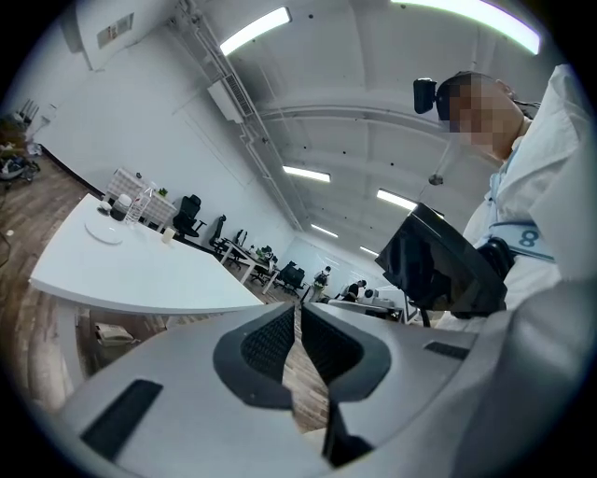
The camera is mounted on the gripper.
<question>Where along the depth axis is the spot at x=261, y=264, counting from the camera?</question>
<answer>It's 2.672 metres away.</answer>
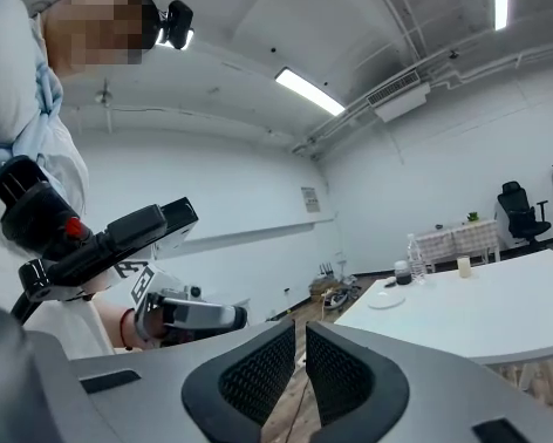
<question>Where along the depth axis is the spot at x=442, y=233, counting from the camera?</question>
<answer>It's 1.492 metres away.</answer>
